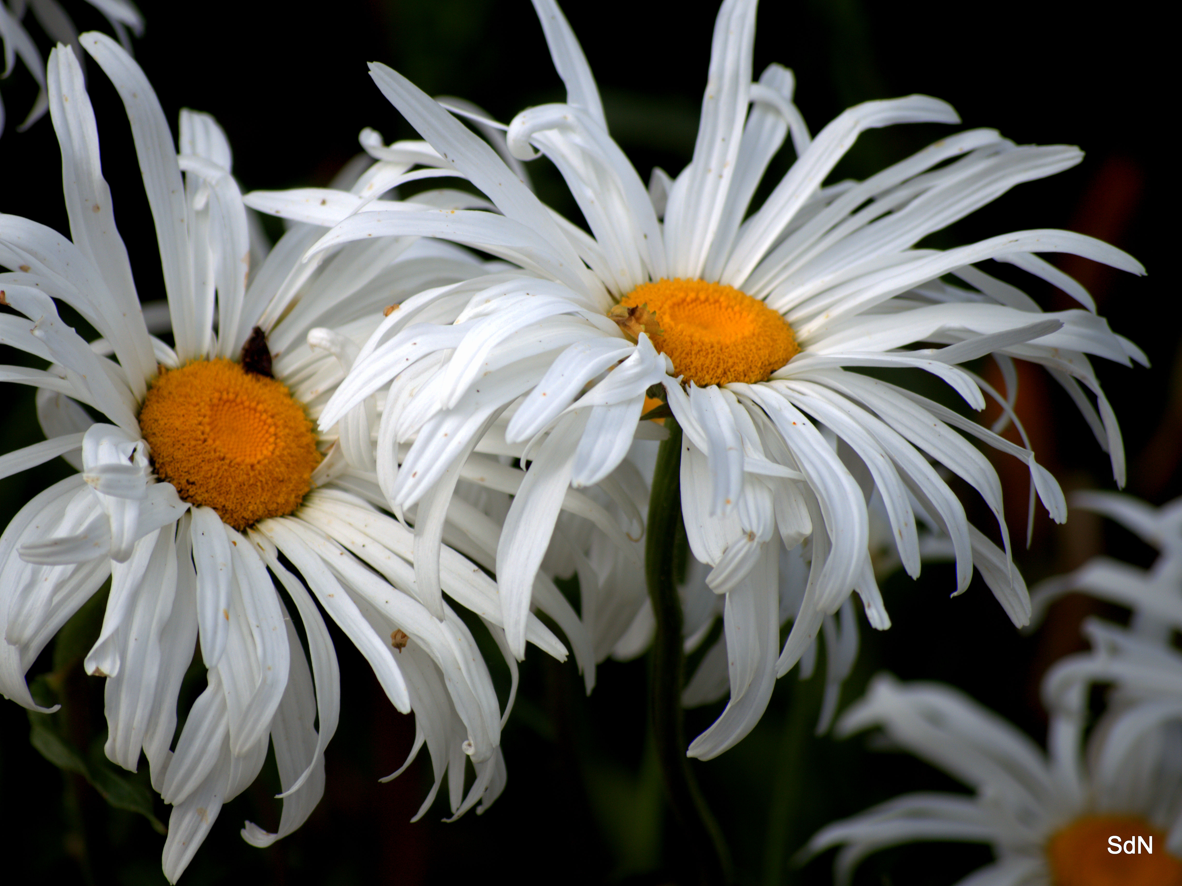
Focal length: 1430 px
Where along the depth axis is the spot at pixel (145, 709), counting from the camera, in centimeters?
15.8cm

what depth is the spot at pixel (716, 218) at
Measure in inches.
7.7in

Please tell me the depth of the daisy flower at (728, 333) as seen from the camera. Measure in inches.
7.2in

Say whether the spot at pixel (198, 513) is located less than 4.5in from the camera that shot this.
no

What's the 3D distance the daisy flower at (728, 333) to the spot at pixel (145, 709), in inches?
3.3in

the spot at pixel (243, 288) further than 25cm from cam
no

